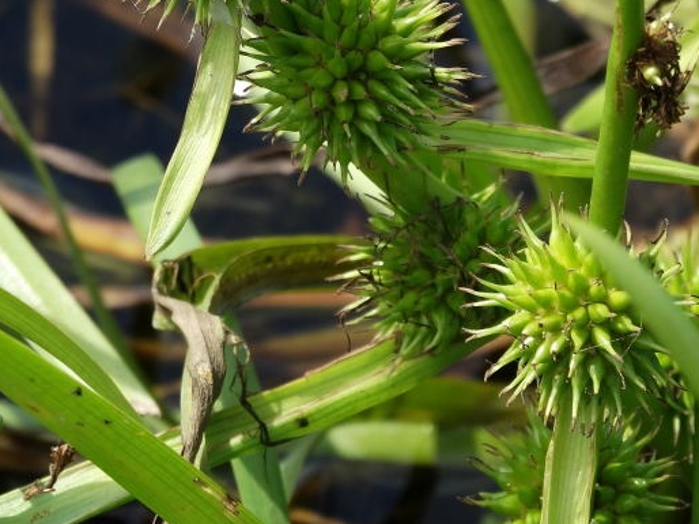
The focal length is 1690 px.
Operator: What distance is the point at (343, 68) from the camera at? Roughly is fine.
Robot: ~18cm
Operator: What distance is the narrow grass-like leaf at (558, 154) from the camera at? Roughly is fine.
Robot: ~19cm
Operator: What distance is the pale green leaf underside at (197, 136) from the camera at? Roughly is fine.
Robot: ~17cm
Operator: What distance is the spiky green flower head at (354, 64) from the camera at? Roughly is fine.
Robot: ~18cm
Operator: What distance is the point at (312, 94) from the camera at? Roughly is fine.
Robot: ~18cm
Operator: What distance is the point at (562, 399) from the camera at? Roughly is fine.
Robot: ~18cm
Operator: For this image, determine the depth of the point at (580, 410). Roughly is fine.
Robot: ~18cm
